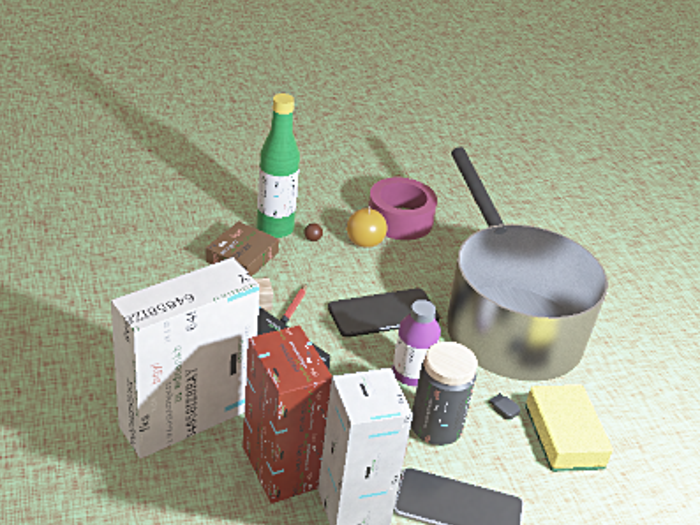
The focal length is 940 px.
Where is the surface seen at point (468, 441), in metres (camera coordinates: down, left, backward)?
(0.220, -0.145, -1.189)

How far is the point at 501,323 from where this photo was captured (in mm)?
1232

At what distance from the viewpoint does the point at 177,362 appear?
1054mm

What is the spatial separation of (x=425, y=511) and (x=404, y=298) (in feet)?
1.207

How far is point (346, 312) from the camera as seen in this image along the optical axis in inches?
52.74

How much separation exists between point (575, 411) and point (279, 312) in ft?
1.374

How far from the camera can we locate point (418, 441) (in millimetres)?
1180

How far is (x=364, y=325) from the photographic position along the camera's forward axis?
4.341 ft

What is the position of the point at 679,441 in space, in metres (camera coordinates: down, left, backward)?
(0.224, -0.414, -1.227)

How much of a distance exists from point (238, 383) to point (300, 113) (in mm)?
771

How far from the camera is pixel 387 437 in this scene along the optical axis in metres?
0.973

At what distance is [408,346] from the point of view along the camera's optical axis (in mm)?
1213

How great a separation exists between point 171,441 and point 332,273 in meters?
0.395

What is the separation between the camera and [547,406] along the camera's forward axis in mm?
1199
